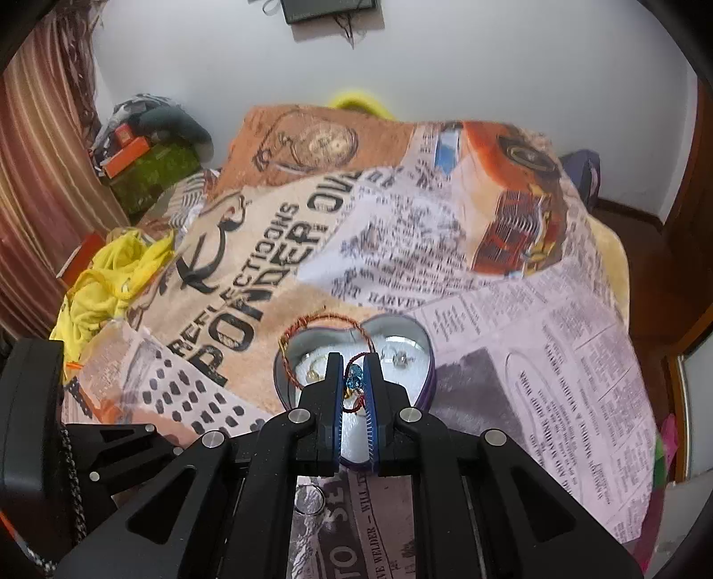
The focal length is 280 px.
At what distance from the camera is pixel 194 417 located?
166 mm

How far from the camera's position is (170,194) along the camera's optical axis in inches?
36.41

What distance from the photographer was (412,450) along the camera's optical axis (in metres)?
0.068

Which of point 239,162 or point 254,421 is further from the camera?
point 239,162

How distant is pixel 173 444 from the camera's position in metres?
0.132

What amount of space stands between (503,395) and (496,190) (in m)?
0.353

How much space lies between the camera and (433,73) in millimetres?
867

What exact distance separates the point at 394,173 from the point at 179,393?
358mm

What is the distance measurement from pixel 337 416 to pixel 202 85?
1728mm

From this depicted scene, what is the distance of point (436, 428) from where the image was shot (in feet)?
0.234

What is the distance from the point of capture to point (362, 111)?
1.077 metres

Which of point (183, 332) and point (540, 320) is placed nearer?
point (540, 320)

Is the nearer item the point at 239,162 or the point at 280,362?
the point at 280,362

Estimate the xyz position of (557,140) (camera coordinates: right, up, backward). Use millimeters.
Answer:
(1034, 758, -894)

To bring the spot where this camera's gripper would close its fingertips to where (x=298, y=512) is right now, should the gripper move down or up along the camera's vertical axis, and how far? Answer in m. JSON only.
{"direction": "down", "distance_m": 0.095}

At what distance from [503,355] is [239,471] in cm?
17.8

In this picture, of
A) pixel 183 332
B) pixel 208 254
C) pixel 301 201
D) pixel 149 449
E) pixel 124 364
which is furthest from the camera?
pixel 301 201

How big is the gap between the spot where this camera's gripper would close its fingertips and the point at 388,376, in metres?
0.037

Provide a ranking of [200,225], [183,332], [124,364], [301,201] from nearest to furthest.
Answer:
1. [124,364]
2. [183,332]
3. [301,201]
4. [200,225]

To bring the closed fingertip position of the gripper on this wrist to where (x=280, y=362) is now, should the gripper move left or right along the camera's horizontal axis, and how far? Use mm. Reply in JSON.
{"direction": "left", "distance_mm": 45}

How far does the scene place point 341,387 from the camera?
0.098 meters

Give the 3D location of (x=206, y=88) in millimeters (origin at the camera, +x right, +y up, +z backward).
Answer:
(-782, 1144, -1054)

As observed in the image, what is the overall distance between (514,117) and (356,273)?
129.8 cm

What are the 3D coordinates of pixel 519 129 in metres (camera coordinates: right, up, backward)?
(0.400, 0.384, -0.462)

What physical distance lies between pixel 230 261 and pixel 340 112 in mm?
566

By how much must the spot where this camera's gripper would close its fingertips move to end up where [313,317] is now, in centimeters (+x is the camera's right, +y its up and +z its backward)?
(-2.4, 2.1, -5.4)

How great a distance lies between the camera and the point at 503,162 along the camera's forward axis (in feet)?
1.369
